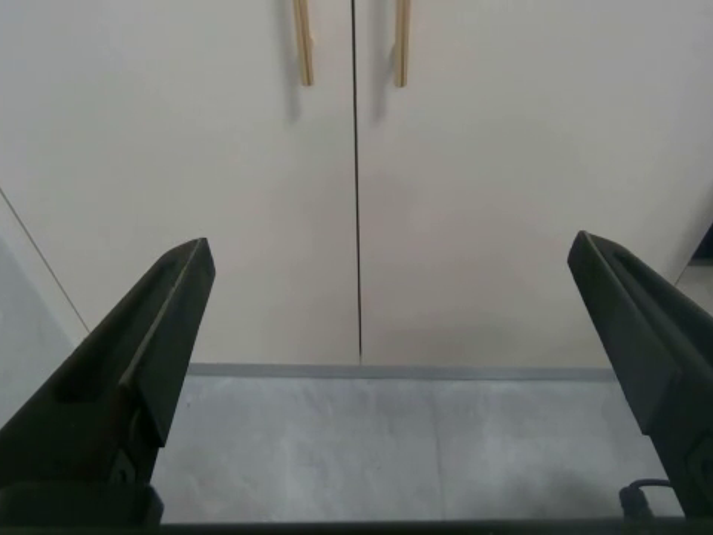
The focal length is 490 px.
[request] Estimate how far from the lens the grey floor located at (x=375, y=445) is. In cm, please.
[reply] Seen from the camera, the grey floor located at (x=375, y=445) lies at a depth of 74.9 cm.
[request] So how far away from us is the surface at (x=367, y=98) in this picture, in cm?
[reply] The surface at (x=367, y=98) appears at a camera distance of 43.8 cm.
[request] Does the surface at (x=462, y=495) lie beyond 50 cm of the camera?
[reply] yes
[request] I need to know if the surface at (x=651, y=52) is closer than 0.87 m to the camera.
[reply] yes
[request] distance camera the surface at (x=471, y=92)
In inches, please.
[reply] Relative to the camera, the surface at (x=471, y=92) sits at a depth of 17.1 in.
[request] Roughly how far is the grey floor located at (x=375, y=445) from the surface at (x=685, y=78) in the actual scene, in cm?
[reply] In the real scene, the grey floor located at (x=375, y=445) and the surface at (x=685, y=78) are separated by 61.3 cm, point to point.
